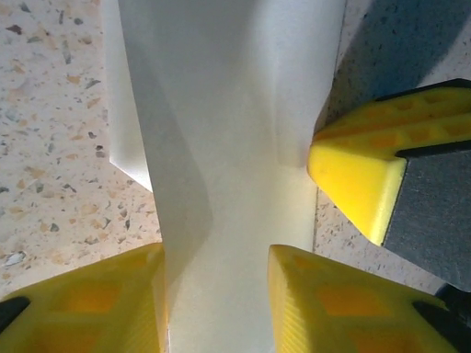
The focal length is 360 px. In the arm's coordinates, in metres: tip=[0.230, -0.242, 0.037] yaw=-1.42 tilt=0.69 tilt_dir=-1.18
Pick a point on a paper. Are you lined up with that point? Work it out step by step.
Paper: at (233, 50)
Going straight down, the gripper lands at: (165, 219)
Offset right in the picture ≈ 0.027 m
Offset up in the picture ≈ 0.052 m
Picture right, in the arm's axes = (cos(yaw), sin(yaw)) = (cos(-1.42), sin(-1.42)) = (0.150, -0.989)
Picture up, in the arm's axes = (-sin(yaw), cos(yaw)) = (0.989, 0.150)
Move = offset right × picture right + offset up × picture up = 0.027 × (0.150, -0.989) + 0.052 × (0.989, 0.150) = (0.055, -0.019) m
Goal = tip + move = (0.230, -0.242) + (0.055, -0.019) = (0.285, -0.261) m
Length of the move = √(0.055² + (-0.019)²) = 0.058 m
Lined up (within 0.02 m)? 0.058 ≥ 0.02, so no
